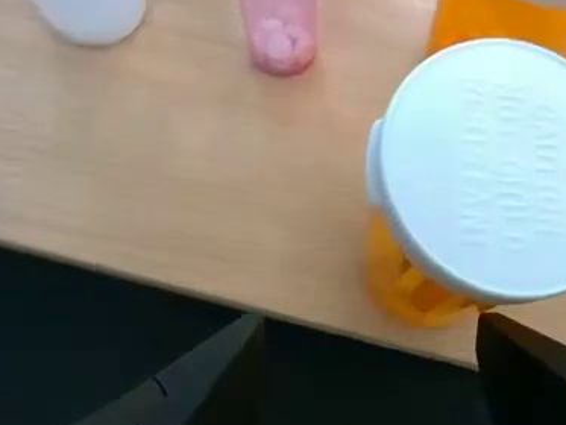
[request] Suppose the frame gets spun around a half turn. Would the cap near <501, 163> then be to the left or right of the small white-capped bottle near <93, 14>?
A. right
B. left
[reply] B
[request] Does nudging the cap near <501, 163> on its left side, as the camera sees it, move it closer or farther, relative to the small white-capped bottle near <93, 14>?
A. farther
B. closer
[reply] A
[request] Rotating the picture 90 degrees counterclockwise, which would sit farther right, the cap near <501, 163> or the orange bottle near <545, 15>?
A. the orange bottle
B. the cap
[reply] B
